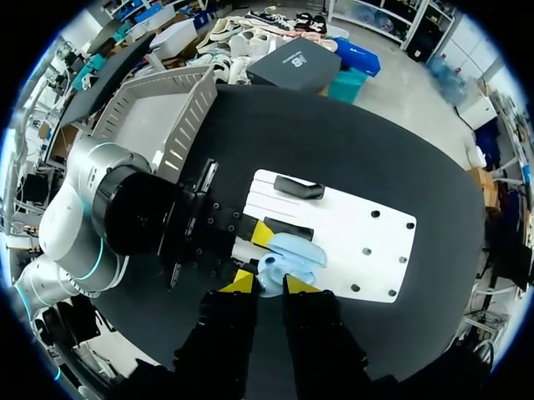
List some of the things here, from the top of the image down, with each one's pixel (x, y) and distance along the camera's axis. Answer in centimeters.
1. white shoe: [222, 63]; 51.6 cm
2. dark gray shoe box: [300, 64]; 44.6 cm
3. white shoe: [238, 74]; 54.3 cm
4. gray plastic crate: [158, 117]; 32.0 cm
5. white board: [367, 244]; 24.2 cm

